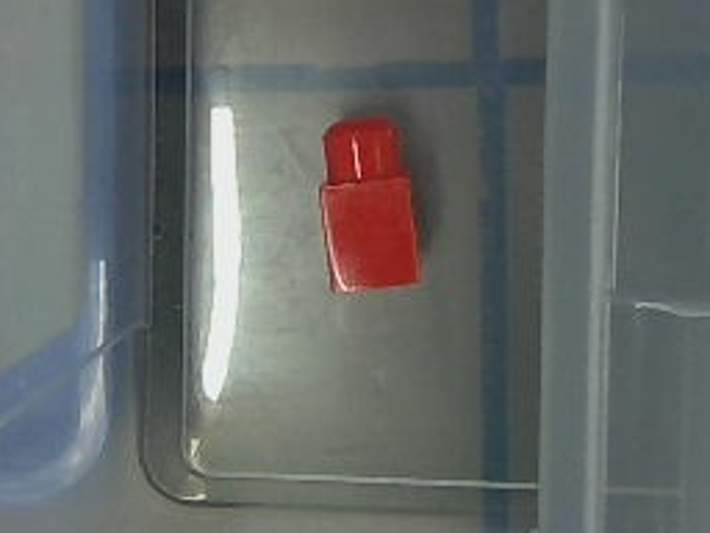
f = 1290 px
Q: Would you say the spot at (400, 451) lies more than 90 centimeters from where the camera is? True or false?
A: false
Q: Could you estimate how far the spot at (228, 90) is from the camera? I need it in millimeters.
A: 465 millimeters
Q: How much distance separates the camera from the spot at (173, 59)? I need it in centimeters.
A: 46.4 centimeters
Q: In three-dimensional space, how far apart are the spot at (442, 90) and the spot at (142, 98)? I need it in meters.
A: 0.108 meters
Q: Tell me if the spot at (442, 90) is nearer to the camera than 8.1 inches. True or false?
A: false
